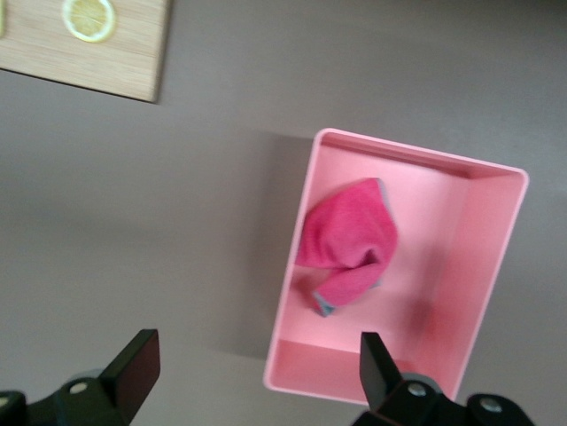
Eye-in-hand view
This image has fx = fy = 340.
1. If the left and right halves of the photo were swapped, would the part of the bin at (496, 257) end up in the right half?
no
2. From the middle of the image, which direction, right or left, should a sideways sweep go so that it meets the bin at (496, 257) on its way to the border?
right
